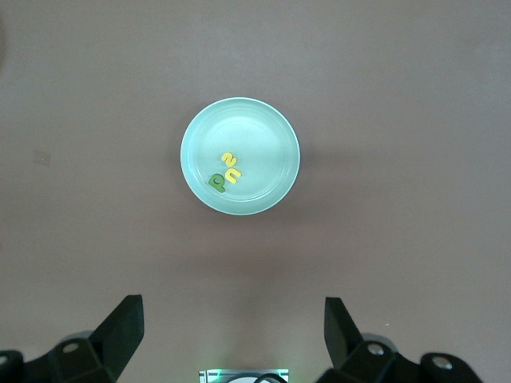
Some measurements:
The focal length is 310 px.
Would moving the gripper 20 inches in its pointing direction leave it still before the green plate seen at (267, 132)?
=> no
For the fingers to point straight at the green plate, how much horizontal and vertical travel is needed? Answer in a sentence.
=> Move the gripper 1.2 inches to the right and 4.7 inches up.
